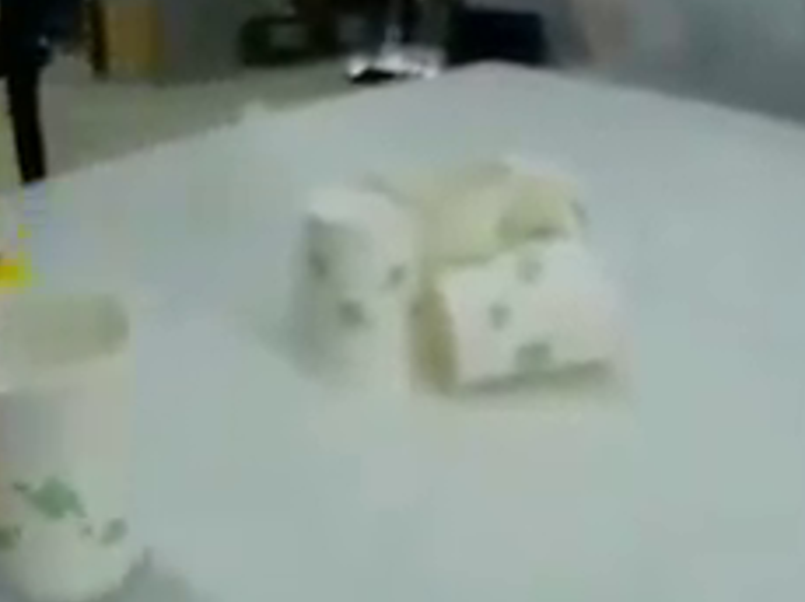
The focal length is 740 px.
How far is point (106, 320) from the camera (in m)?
0.21
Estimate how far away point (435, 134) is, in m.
0.79
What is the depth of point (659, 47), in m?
1.08
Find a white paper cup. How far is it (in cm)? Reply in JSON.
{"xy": [358, 232], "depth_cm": 33.3}
